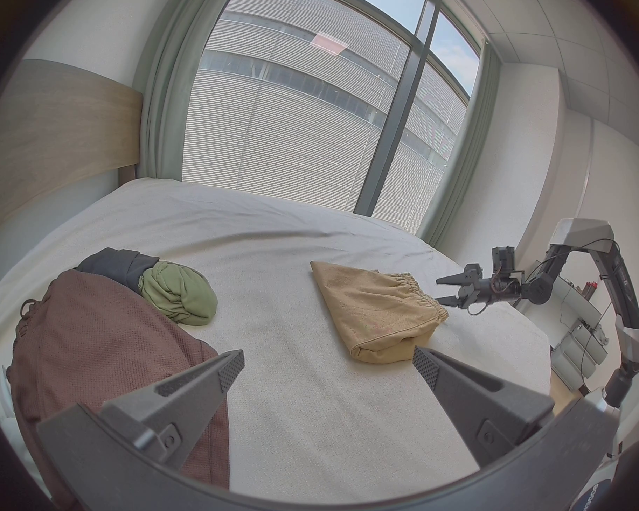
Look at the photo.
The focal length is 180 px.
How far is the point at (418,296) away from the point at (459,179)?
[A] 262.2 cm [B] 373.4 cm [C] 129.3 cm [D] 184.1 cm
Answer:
D
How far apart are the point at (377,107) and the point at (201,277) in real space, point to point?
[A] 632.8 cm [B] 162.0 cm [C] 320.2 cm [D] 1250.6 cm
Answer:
B
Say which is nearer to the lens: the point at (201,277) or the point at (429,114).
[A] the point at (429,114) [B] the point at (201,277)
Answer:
B
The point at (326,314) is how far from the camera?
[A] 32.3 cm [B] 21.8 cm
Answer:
A
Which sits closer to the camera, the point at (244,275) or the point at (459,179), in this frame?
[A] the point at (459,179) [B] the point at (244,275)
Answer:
B
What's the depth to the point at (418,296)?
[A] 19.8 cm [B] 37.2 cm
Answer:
B
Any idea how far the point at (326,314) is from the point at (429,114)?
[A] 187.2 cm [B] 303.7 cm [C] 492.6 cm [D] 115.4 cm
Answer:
A
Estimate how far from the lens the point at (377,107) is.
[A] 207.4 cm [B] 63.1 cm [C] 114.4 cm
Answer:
C
